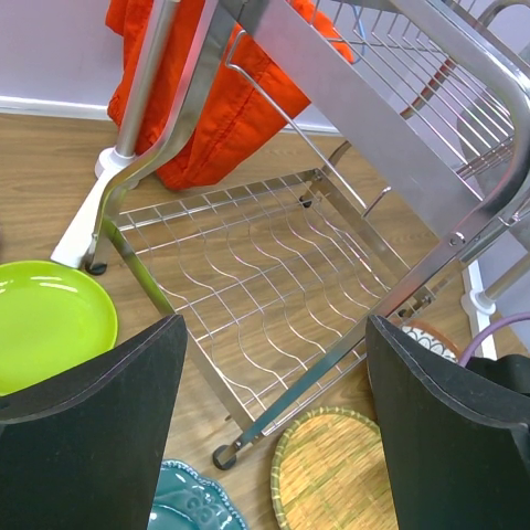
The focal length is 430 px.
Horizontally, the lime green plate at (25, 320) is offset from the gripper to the left.
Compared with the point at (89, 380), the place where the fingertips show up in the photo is higher.
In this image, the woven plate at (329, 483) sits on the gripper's right.
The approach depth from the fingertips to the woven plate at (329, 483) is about 0.041m.
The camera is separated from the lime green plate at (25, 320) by 0.432m.
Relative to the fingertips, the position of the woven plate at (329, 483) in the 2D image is lower.
